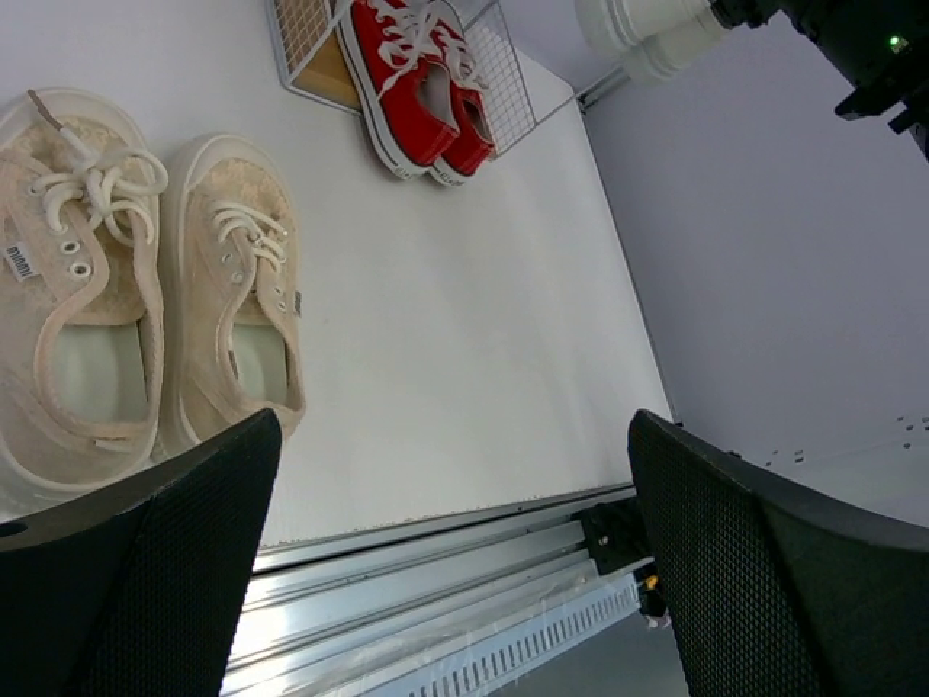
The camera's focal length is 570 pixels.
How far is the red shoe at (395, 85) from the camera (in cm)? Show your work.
True span ≈ 9.1 cm
Endpoints: (360, 97), (446, 69)
Span in the image = √((446 − 360)² + (97 − 69)²) = 90 px
Distance = focal length × true span / span in the image = 570 × 9.1 / 90 = 57.6 cm
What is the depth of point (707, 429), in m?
0.93
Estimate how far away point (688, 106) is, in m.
0.98
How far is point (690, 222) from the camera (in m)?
0.97
